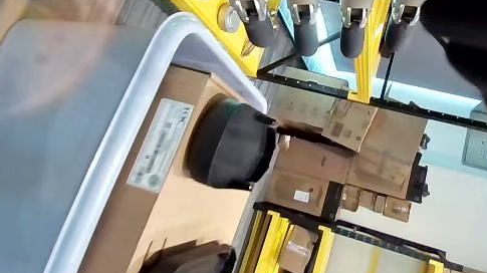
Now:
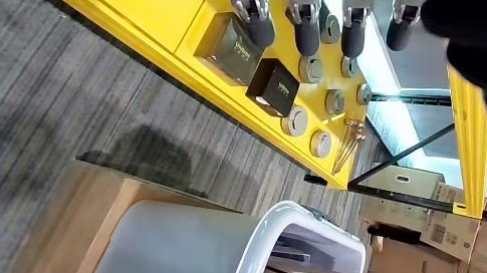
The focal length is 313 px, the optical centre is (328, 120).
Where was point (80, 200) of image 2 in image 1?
out of view
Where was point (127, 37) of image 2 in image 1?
out of view
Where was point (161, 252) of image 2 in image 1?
[57, 50]
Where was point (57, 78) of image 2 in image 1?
out of view
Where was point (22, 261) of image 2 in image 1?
out of view
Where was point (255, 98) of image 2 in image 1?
out of view
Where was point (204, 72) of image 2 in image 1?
out of view
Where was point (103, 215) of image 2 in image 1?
out of view
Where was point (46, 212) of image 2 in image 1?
out of view
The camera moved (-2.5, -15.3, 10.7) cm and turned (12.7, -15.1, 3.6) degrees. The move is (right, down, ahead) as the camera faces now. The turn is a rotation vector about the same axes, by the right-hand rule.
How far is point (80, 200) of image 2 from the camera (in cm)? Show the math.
Match in image 1: out of view, so can't triangulate
Estimated depth ≈ 53.1 cm
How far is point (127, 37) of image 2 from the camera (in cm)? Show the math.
Match in image 1: out of view, so can't triangulate
Estimated depth ≈ 49.7 cm
